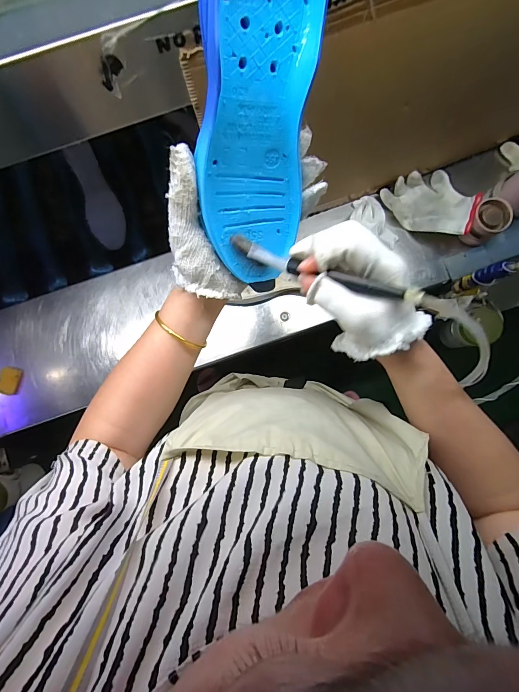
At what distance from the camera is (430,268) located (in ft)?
2.235

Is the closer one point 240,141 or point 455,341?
point 240,141

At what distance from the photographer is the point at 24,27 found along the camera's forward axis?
26.6cm

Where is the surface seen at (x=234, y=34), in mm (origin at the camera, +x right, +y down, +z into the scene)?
(-16, -201, 220)

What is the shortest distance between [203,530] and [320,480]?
0.077 meters

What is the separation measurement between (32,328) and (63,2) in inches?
22.06

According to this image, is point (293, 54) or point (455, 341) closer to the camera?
point (293, 54)

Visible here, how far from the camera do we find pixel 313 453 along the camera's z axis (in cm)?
24.2

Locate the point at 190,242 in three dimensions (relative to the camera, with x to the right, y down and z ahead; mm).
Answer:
(-59, -88, 292)

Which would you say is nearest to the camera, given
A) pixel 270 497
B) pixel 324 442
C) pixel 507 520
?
pixel 270 497

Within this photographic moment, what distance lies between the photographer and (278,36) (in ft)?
0.751

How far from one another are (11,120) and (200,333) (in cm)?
71.0

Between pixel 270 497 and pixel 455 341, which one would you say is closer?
pixel 270 497

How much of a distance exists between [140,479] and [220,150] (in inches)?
10.17

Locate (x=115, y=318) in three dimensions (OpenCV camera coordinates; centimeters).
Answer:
(-28.4, -5.4, 67.6)

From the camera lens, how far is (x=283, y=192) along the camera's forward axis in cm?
30.2

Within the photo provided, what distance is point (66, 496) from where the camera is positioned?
25.7 centimetres

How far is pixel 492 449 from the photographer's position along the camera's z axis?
30.0 cm

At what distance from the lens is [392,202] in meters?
0.667

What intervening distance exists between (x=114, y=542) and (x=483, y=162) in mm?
897

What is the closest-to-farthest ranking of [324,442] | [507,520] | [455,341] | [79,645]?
[79,645] → [324,442] → [507,520] → [455,341]

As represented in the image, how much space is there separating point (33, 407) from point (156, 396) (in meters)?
0.492

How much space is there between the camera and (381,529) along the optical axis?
19.5cm
